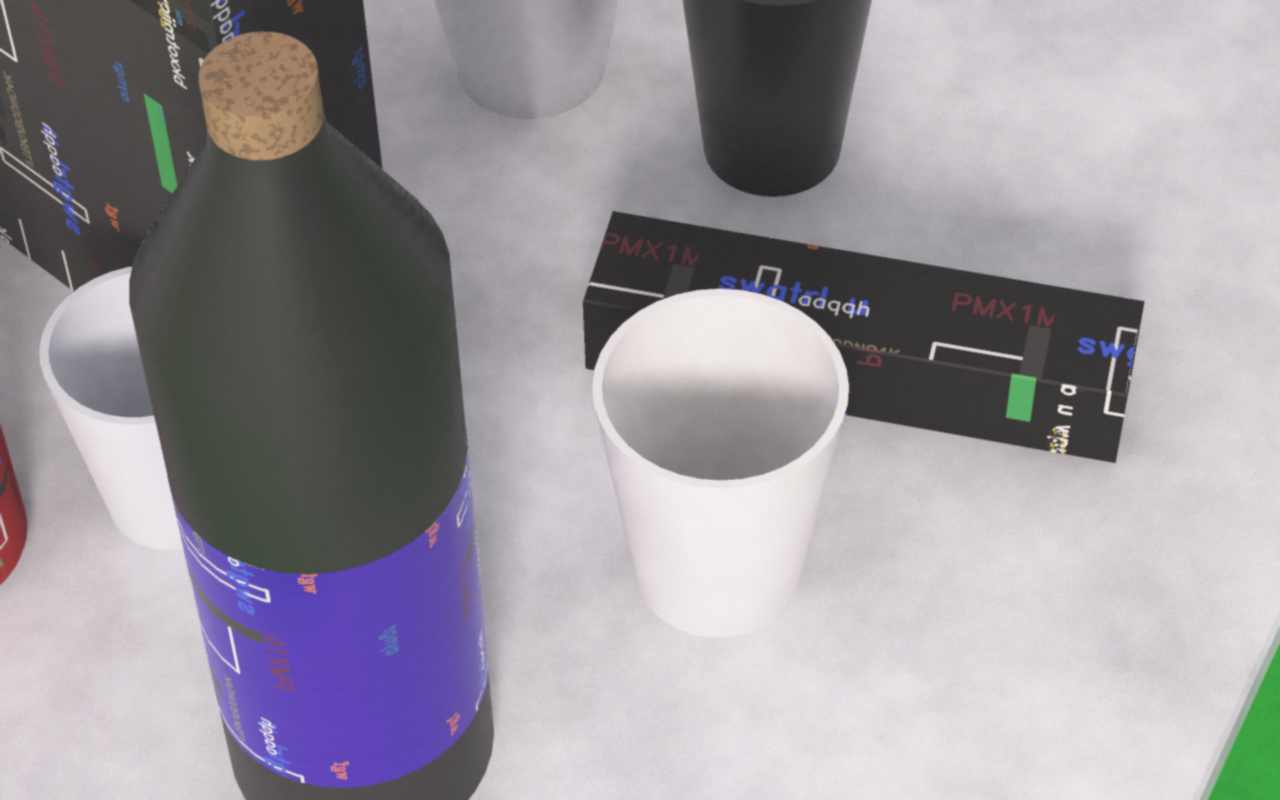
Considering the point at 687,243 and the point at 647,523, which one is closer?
the point at 647,523

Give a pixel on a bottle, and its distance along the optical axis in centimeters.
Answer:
(316, 447), 81.4 centimeters

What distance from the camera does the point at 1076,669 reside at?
1020 mm

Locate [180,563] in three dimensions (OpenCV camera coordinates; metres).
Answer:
(-0.160, 0.057, 1.053)

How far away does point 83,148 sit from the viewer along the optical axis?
3.421 ft

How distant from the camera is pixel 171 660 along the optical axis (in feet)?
3.370

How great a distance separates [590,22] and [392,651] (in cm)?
33.5

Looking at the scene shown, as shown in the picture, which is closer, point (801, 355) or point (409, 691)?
point (409, 691)

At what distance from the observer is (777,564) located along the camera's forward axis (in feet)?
3.275

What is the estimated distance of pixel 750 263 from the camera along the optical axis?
1.084 meters

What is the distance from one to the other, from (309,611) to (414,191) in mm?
321

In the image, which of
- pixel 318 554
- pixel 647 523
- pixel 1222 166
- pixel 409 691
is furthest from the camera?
pixel 1222 166

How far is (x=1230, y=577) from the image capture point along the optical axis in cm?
104.3

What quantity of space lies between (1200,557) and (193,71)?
0.383m

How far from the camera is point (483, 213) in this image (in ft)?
3.784

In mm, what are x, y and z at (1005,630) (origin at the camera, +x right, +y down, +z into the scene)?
(124, 78, 1031)

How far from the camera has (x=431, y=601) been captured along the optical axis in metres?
0.894

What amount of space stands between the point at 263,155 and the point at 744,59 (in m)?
0.356
